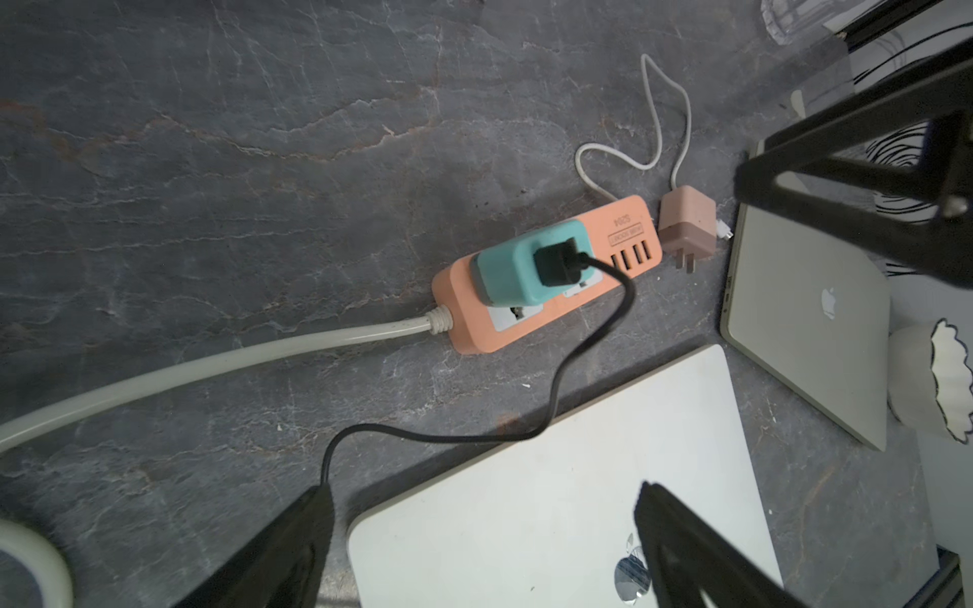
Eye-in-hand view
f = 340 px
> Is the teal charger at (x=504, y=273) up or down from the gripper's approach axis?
up
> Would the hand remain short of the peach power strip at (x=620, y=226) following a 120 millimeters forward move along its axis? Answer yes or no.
Yes
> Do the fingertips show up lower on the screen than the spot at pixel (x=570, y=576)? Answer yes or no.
No
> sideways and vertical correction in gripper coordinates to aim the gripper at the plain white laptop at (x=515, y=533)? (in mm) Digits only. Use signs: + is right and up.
(18, -106)
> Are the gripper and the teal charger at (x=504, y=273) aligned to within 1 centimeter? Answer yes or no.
No
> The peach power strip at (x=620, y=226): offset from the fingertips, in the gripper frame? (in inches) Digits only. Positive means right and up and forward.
(3.5, 1.3, 6.1)
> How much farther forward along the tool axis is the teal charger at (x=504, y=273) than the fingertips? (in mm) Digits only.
78
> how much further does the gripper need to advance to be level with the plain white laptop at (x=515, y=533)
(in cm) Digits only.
5.6
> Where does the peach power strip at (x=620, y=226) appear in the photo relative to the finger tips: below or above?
Above
